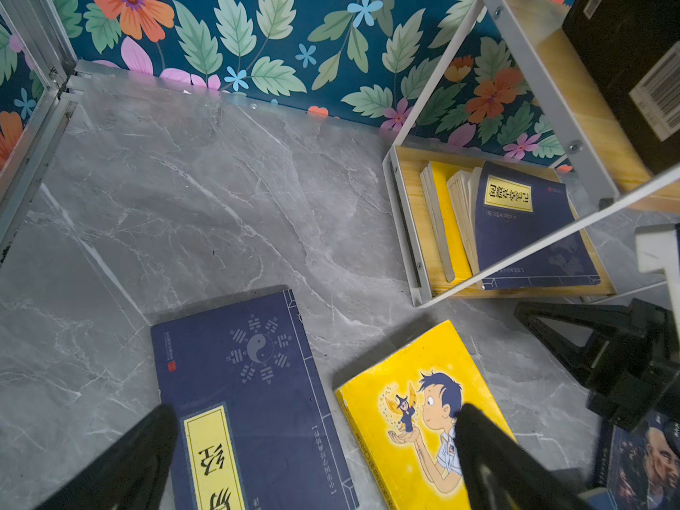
### In the camera image, which way should you move to go from the navy book near (259, 455) toward the yellow cartoon book near (400, 402), left or right? Return JSON.
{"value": "right"}

### Would packing the navy book near (259, 455) away shrink the tally of items left of the gripper in the camera's view? Return JSON.
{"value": "yes"}

